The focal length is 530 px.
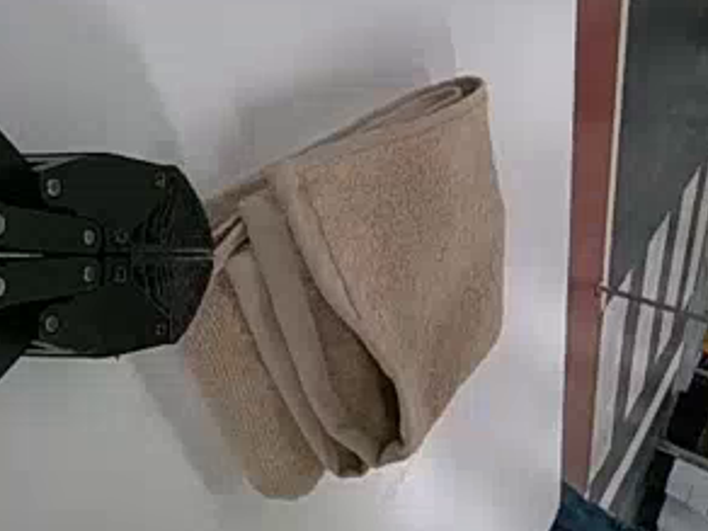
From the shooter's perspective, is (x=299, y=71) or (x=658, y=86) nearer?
(x=299, y=71)

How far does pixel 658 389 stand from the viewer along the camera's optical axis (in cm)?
651.7

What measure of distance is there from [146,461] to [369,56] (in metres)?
0.23

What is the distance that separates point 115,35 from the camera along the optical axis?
0.19 meters

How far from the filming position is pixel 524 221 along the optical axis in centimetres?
47.4

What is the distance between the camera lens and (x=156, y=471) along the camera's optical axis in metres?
0.26

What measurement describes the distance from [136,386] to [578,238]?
3.05m

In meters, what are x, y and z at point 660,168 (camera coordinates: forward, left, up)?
(3.953, -2.420, 0.765)

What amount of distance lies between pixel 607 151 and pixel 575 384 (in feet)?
5.64

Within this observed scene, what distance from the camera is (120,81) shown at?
194 millimetres

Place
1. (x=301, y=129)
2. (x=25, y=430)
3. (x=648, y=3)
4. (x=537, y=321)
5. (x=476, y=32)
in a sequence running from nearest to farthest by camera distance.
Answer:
1. (x=25, y=430)
2. (x=301, y=129)
3. (x=476, y=32)
4. (x=537, y=321)
5. (x=648, y=3)

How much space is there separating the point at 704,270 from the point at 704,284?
0.23m

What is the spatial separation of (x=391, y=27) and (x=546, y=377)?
489mm

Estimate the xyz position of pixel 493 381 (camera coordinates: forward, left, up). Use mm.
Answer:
(523, -141, -117)

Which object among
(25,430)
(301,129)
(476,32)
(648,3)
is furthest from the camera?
(648,3)

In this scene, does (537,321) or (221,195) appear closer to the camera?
(221,195)

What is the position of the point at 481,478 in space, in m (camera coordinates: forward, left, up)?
(0.569, -0.140, -0.233)

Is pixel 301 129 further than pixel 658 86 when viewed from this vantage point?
No

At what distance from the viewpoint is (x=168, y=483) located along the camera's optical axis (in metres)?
0.27

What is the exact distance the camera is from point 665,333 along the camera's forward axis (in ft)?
19.24

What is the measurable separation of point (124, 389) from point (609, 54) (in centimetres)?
298.2

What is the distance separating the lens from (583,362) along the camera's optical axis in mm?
3708

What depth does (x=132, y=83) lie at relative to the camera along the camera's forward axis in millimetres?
198
